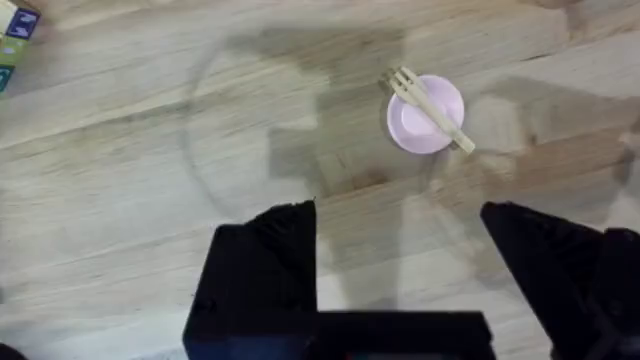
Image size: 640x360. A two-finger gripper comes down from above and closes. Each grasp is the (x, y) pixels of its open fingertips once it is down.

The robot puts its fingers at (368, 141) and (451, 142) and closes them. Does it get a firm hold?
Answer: No

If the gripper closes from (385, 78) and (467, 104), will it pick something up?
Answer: Yes

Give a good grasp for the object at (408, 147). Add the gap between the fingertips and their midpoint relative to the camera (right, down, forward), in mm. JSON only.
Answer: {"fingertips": [[420, 157], [435, 70]], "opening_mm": 90, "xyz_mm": [116, -71, 381]}

